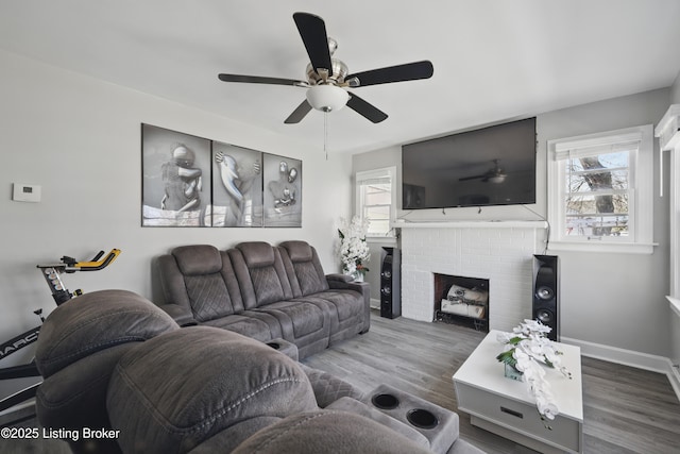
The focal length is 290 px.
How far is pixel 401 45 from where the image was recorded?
2.06m

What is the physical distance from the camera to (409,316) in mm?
4195

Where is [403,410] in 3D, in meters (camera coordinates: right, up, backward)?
(0.23, -0.67, -1.04)

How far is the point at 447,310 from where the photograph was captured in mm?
3975

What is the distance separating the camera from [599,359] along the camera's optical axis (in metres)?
2.88

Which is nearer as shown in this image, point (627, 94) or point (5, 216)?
point (5, 216)

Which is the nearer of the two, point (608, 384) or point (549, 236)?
point (608, 384)

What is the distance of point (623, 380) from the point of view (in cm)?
250

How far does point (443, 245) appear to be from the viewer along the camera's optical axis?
3928 millimetres

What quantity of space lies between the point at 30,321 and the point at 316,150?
363 centimetres

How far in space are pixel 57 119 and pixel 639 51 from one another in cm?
450

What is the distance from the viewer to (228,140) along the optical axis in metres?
3.41

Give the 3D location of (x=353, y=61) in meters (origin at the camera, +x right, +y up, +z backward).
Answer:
(0.10, 1.30, -2.25)

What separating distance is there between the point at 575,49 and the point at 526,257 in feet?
6.80

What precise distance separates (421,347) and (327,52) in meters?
2.95

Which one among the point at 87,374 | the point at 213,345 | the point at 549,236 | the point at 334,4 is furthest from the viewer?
the point at 549,236

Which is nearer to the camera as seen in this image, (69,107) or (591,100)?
(69,107)

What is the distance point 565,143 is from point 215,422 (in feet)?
12.9

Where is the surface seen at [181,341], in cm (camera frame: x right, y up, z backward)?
(-33, -24, -59)

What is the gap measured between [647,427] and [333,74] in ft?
10.3

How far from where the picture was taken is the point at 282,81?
1.95 meters

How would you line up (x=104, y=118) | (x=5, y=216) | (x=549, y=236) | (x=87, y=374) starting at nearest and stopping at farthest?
(x=87, y=374), (x=5, y=216), (x=104, y=118), (x=549, y=236)

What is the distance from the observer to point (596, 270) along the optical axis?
294cm
